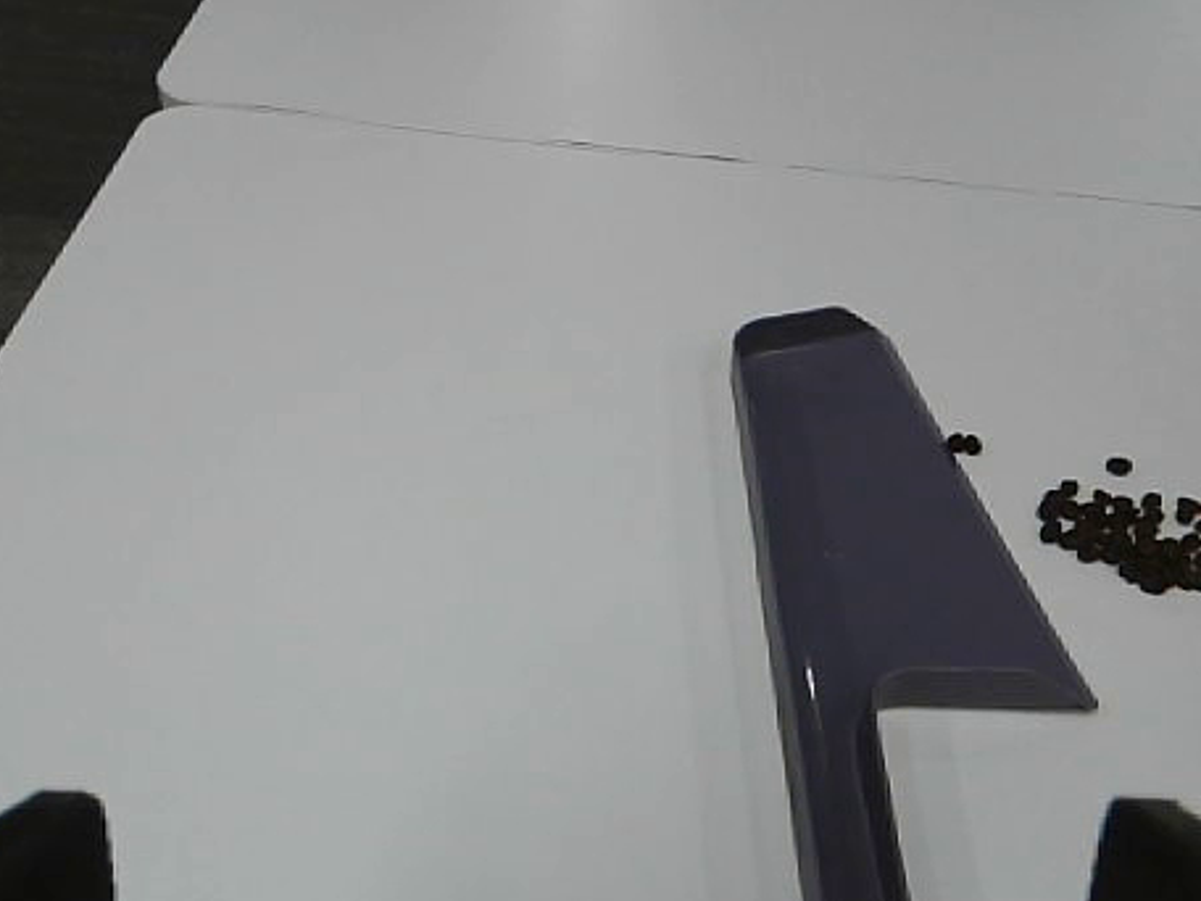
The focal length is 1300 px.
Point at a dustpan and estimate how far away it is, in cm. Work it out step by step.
Location: (865, 604)
Opposite edges: (780, 720), (1080, 679)
Size in pixels = sqrt((1080 - 780)^2 + (720 - 679)^2) = 303 px
Physical size: about 10.5 cm
Distance from the camera = focal length * physical size / size in pixels = 1300 * 10.5 / 303 = 45.0 cm
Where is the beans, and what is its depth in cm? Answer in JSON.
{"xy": [1131, 530], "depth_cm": 49.1}
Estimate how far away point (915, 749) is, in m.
0.419
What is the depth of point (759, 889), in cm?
38.3
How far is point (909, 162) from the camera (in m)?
0.652
